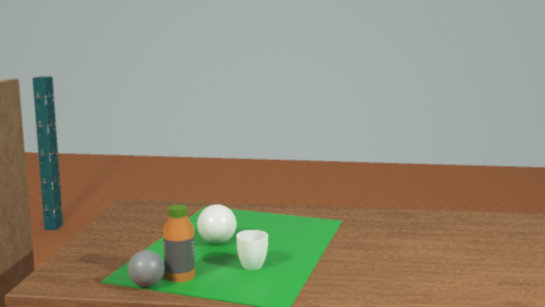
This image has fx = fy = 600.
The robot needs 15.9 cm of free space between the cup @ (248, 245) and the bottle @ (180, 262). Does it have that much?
No.
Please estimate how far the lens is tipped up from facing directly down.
77°.
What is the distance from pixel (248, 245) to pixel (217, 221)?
12.0 cm.
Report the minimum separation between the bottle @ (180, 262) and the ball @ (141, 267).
0.6 cm.
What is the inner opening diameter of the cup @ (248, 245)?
5.1 cm.
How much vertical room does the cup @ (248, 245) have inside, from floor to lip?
5.0 cm.
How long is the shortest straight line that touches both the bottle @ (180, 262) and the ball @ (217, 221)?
9.8 cm.
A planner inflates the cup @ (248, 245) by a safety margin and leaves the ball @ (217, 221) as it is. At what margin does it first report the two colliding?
6.7 cm.
